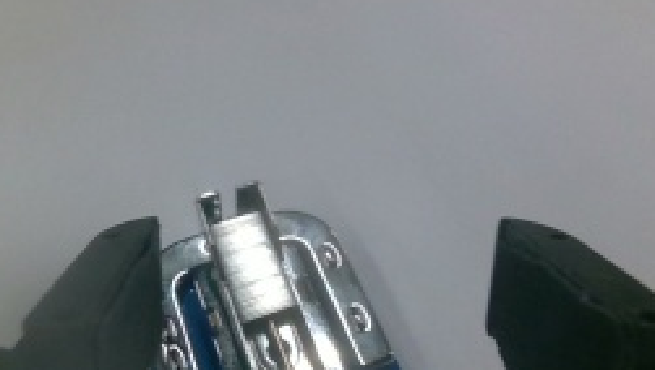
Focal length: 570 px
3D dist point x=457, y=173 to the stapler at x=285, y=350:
0.090m
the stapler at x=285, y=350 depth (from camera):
0.115m
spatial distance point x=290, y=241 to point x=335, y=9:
0.109m
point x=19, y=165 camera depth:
0.168m
